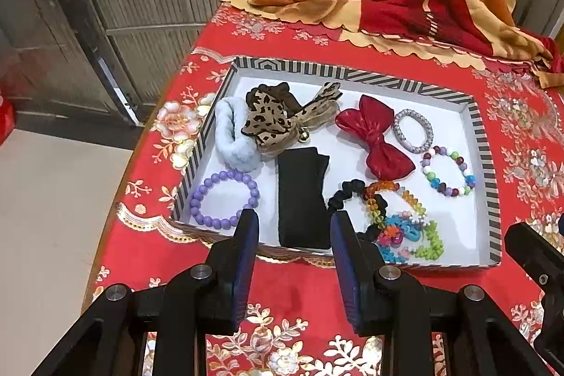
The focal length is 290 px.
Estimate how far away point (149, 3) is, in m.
0.764
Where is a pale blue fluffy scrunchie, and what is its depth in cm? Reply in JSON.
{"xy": [238, 150], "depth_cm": 26.8}
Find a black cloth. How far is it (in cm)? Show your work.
Position in the image: (302, 213)
Endpoints: (278, 198), (323, 198)
Size in the image = 323 − 278 = 45 px
Real size ≈ 4.1 cm
Distance = focal length × real size ÷ size in the image = 290 × 4.1 ÷ 45 = 26.4 cm
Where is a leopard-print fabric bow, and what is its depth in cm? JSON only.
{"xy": [274, 131], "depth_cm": 29.3}
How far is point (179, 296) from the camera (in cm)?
6.7
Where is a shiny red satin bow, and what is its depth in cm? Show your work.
Position in the image: (372, 119)
Endpoints: (358, 108), (406, 175)
Size in the image = √((406 − 358)² + (175 − 108)²) = 82 px
Real size ≈ 9.5 cm
Distance = focal length × real size ÷ size in the image = 290 × 9.5 ÷ 82 = 33.6 cm
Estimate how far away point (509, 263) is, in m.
0.247
